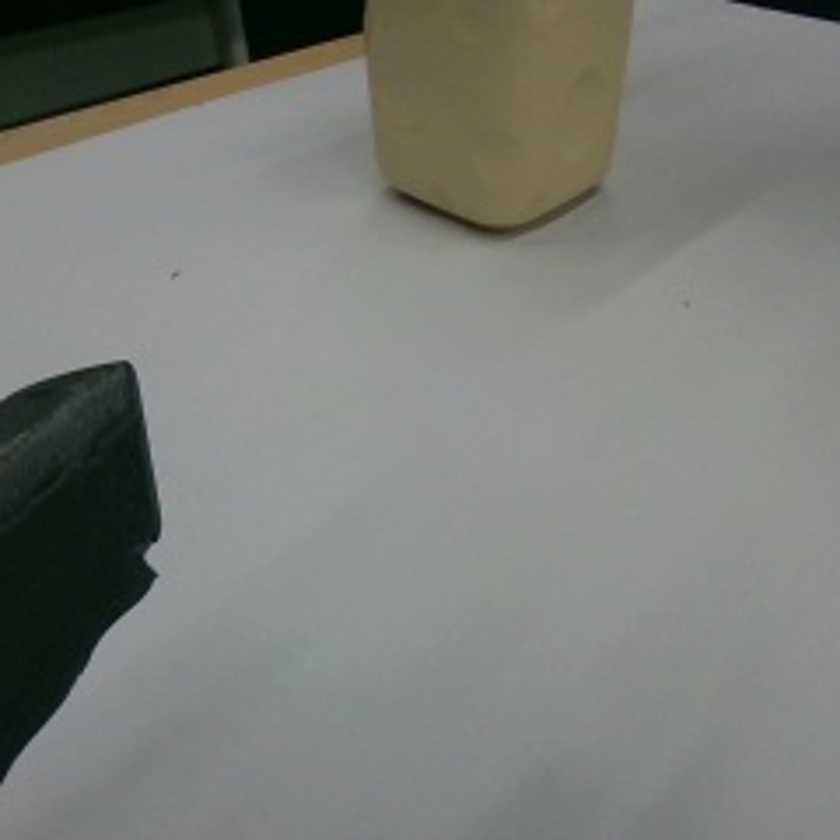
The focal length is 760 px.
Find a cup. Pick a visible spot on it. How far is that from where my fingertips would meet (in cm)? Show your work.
Where the fingertips would meet: at (509, 387), depth ≈ 10.8 cm
Cup: at (498, 106), depth ≈ 26.4 cm
Ahead = object depth − fingertip depth = 26.4 − 10.8 = 15.6 cm
Right of the fingertips ≈ 0.3 cm
Down from the fingertips ≈ -10.5 cm
Total distance = √(ahead² + right² + down²) = √(15.6² + 0.3² + (-10.5)²) = 18.8 cm
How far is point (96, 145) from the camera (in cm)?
37.2
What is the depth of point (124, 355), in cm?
24.4
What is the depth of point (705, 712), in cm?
15.6
